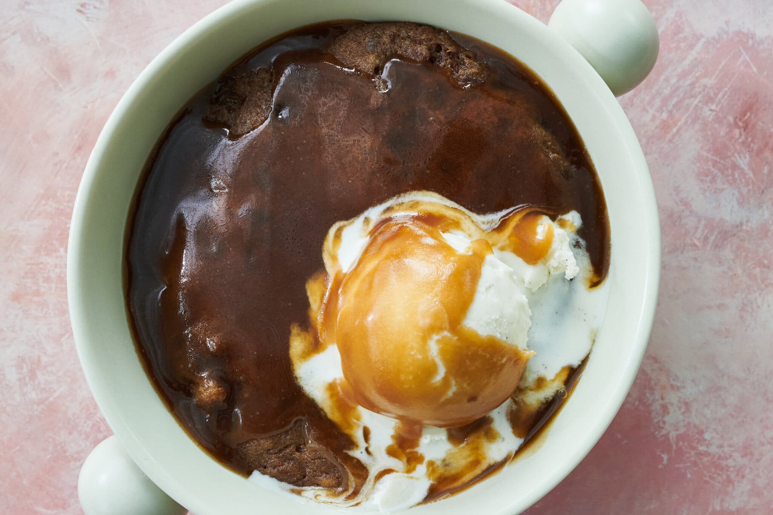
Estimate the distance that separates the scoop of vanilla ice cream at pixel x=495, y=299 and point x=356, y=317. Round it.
4 cm

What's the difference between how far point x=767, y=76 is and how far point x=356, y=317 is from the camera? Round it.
4 cm

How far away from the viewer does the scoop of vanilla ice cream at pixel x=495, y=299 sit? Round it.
23 cm

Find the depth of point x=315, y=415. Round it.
25 cm

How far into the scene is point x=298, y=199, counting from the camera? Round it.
25 cm

